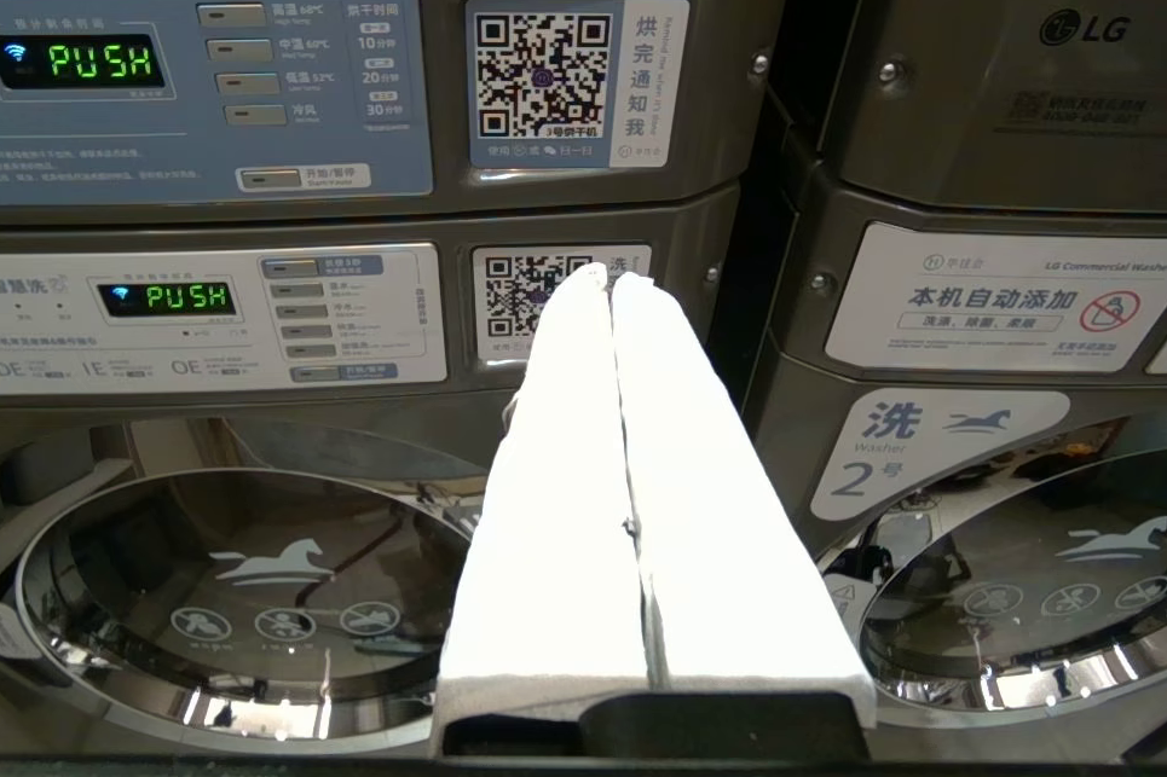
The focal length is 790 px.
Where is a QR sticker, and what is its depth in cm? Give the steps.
Pixel: (543, 50)
Edge pixels: (475, 75), (608, 75)
Size in pixels = 608 - 475 = 133 px
Actual size ≈ 6.2 cm
Distance from the camera = focal length * actual size / size in pixels = 790 * 6.2 / 133 = 36.8 cm
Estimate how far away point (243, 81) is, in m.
0.351
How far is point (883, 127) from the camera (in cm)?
41.5
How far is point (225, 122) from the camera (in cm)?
36.4
